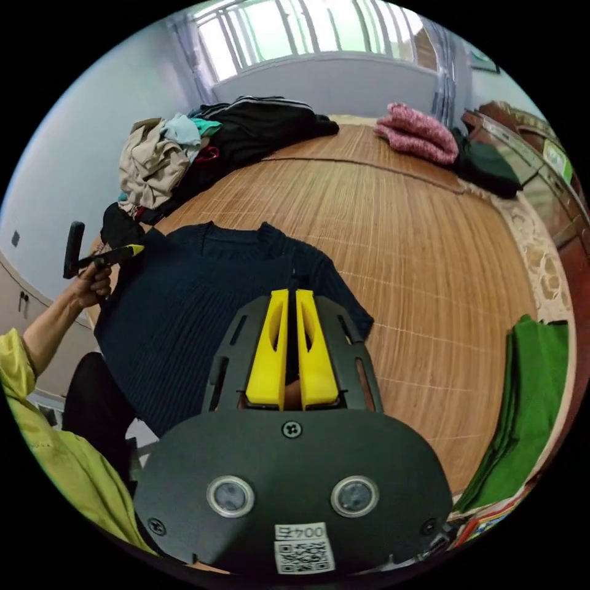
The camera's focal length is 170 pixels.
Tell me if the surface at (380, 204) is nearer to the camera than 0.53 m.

yes

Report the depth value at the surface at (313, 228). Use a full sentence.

From the lens, the surface at (313, 228) is about 0.294 m away.

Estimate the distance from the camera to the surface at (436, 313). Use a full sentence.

In this image, the depth of the surface at (436, 313) is roughly 0.199 m.

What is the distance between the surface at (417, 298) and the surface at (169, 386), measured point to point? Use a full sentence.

The distance from the surface at (417, 298) to the surface at (169, 386) is 0.393 m.

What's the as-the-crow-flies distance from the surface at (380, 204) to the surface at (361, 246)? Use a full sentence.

The 3D distance between the surface at (380, 204) and the surface at (361, 246) comes to 0.134 m.

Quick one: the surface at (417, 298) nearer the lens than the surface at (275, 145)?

yes

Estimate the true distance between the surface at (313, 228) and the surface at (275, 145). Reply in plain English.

Straight-line distance, the surface at (313, 228) to the surface at (275, 145): 0.483 m.

